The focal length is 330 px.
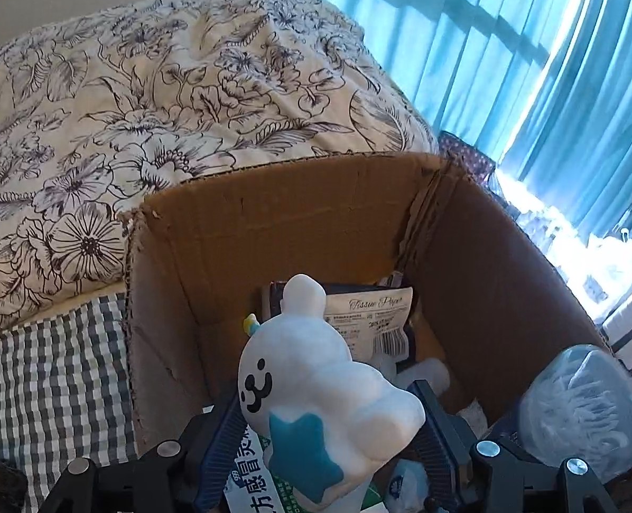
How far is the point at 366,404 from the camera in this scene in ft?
0.244

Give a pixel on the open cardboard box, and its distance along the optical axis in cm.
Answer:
[287, 216], 21.1 cm

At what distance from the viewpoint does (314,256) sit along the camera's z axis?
252mm

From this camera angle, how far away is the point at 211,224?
0.620 ft

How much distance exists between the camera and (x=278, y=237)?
221mm

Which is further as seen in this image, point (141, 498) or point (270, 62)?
point (270, 62)

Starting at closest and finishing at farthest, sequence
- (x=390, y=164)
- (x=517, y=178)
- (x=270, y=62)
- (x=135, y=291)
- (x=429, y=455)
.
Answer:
(x=429, y=455), (x=135, y=291), (x=390, y=164), (x=270, y=62), (x=517, y=178)

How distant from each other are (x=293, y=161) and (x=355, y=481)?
166mm

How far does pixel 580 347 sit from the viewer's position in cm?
10.1

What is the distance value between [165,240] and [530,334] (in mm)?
241

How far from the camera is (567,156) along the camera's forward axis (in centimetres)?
144.9

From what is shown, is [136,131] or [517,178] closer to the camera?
[136,131]

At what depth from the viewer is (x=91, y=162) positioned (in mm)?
289

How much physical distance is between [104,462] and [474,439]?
0.263 meters

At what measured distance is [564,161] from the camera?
1.479 metres

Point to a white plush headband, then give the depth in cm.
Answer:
(324, 396), 7.6 cm

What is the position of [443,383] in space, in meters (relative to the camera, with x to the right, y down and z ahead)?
(0.109, 0.106, 0.246)

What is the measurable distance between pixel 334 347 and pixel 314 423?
23mm

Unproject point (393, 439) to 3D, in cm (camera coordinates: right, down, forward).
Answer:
(1.9, 4.5, 6.9)
